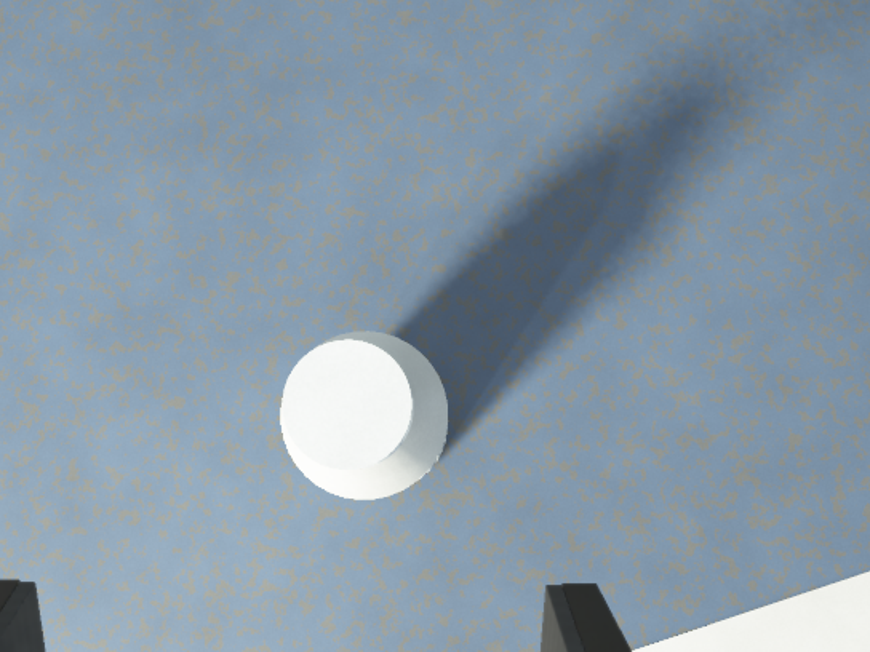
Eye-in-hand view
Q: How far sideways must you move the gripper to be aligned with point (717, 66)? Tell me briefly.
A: Probably 150 mm right.
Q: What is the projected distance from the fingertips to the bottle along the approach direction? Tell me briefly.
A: Estimated 79 mm.
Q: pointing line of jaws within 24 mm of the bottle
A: yes
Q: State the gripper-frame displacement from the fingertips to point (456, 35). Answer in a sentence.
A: That's 46 mm right, 80 mm up and 276 mm forward.
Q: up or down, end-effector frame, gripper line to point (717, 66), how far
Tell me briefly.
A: Approximately 68 mm up.
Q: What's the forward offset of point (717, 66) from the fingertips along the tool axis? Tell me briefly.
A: 261 mm more.
